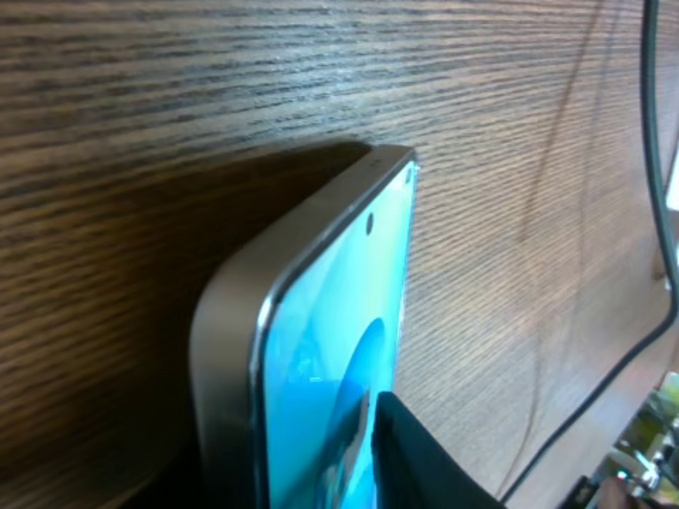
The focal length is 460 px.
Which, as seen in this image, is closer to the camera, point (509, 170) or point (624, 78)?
point (509, 170)

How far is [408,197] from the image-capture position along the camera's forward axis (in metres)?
0.101

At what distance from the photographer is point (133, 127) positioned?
6.4 centimetres

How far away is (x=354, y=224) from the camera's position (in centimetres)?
7.3

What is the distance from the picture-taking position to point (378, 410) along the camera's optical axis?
0.090m

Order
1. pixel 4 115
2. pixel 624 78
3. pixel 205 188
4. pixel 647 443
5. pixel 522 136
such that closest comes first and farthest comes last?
pixel 4 115 < pixel 205 188 < pixel 522 136 < pixel 624 78 < pixel 647 443

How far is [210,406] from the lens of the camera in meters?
0.053

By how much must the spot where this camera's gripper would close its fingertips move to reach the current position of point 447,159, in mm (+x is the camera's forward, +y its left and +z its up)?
(27, -35, 59)

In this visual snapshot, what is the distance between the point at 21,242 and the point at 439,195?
0.097 metres

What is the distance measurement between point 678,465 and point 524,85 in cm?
243.0

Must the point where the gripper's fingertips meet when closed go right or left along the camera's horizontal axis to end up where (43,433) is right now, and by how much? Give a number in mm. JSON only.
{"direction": "left", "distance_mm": 40}

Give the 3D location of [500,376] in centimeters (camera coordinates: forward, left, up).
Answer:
(21.0, -7.2, -5.5)

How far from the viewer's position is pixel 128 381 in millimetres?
76

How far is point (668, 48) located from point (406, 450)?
23.3 centimetres

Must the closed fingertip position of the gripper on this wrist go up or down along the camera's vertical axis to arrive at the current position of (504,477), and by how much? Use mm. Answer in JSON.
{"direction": "down", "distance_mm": 101}

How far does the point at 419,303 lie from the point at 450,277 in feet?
0.051

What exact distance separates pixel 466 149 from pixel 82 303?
10.1cm

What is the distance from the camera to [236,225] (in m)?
0.082

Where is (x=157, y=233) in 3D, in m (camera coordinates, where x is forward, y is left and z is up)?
(0.071, 0.029, 0.003)

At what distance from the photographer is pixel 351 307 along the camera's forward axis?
78 mm

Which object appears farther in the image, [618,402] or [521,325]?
[618,402]

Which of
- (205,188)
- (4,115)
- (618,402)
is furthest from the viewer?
(618,402)

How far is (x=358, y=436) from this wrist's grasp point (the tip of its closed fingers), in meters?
0.012

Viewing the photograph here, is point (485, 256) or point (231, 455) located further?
point (485, 256)

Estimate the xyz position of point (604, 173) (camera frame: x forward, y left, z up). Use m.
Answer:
(0.212, -0.119, 0.037)

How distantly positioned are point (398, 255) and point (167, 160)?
2.12 inches

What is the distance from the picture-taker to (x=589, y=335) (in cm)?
30.1
